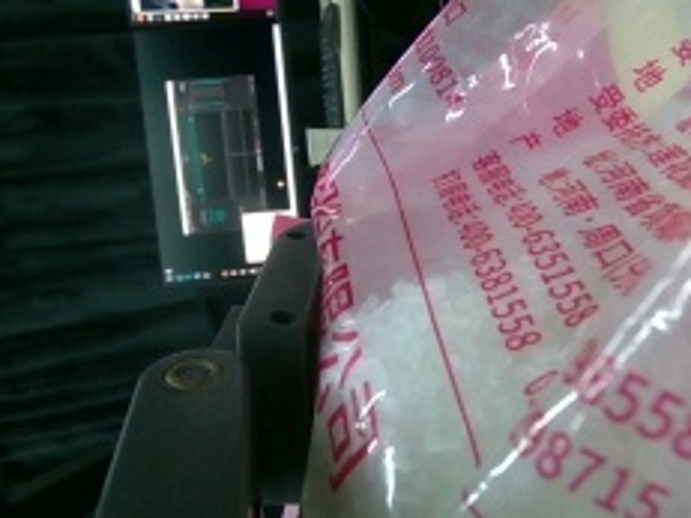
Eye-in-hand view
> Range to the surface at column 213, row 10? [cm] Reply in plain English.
Looking through the camera, the surface at column 213, row 10 is about 193.4 centimeters away.
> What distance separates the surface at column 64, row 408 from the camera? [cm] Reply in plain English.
From the viewpoint of this photo, the surface at column 64, row 408 is 237.0 centimeters away.
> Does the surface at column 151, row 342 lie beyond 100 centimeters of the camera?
Yes.
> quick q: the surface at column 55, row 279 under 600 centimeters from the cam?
Yes.
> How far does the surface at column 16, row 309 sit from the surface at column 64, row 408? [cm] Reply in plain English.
From the surface at column 64, row 408 to the surface at column 16, row 309 it is 38.4 centimeters.
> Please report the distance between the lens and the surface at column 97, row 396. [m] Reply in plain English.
The camera sees the surface at column 97, row 396 at a depth of 2.362 meters.
